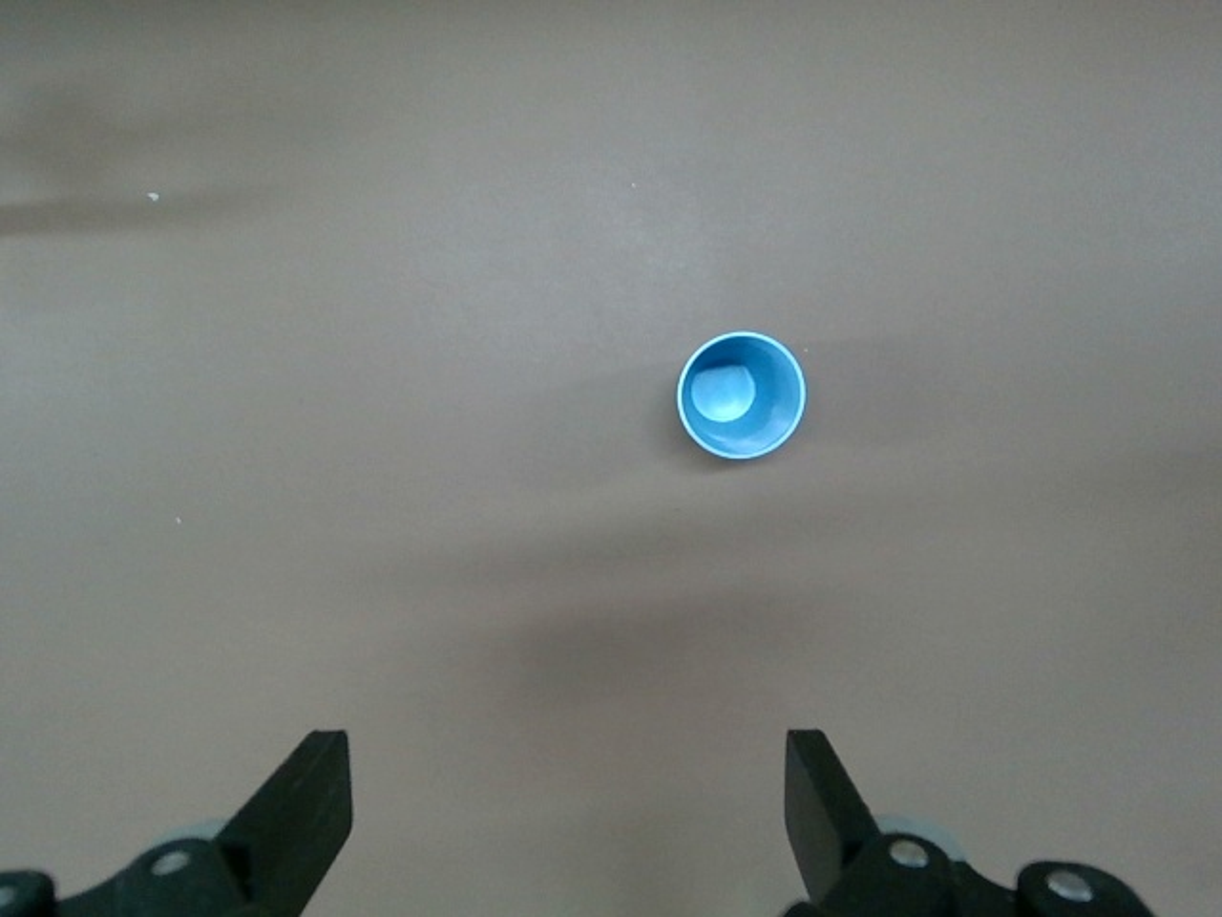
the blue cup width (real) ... 9.0 centimetres
